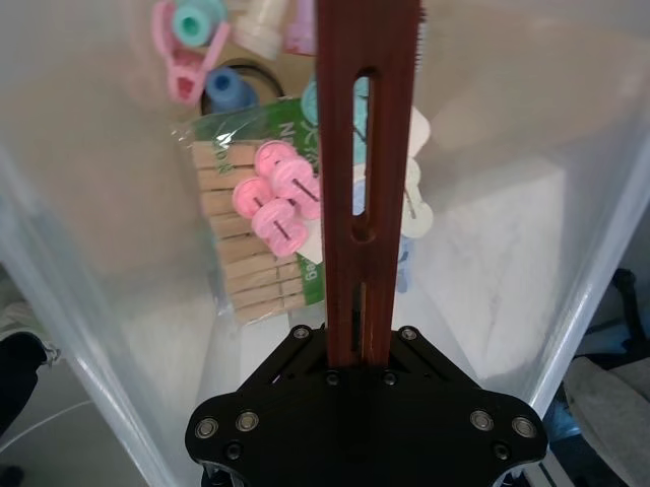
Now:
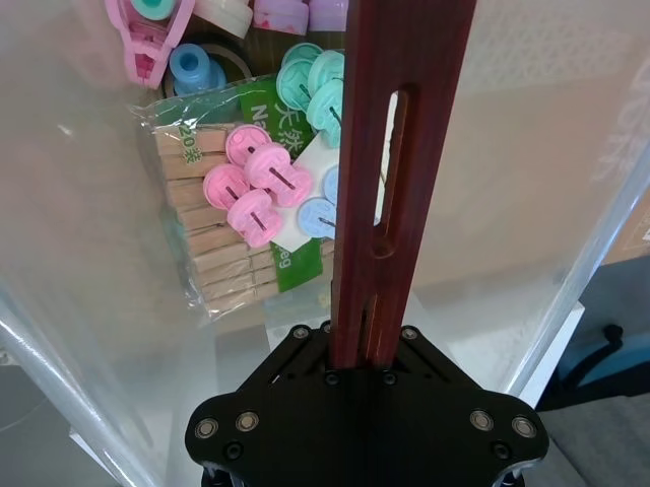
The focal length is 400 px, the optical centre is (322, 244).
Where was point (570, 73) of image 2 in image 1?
out of view
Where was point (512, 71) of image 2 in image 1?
out of view
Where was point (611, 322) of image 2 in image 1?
out of view
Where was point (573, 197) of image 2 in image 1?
[517, 50]
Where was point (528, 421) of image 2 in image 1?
on the gripper
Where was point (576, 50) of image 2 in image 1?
out of view
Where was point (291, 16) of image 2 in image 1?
out of view
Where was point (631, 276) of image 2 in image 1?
out of view
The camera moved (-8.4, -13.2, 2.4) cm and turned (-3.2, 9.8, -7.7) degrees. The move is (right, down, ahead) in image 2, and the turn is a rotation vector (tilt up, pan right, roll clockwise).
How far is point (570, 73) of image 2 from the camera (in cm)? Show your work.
Match in image 1: out of view, so can't triangulate
Depth: about 27.0 cm
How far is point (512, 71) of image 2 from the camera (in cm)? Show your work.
Match in image 1: out of view, so can't triangulate
Depth: about 25.8 cm
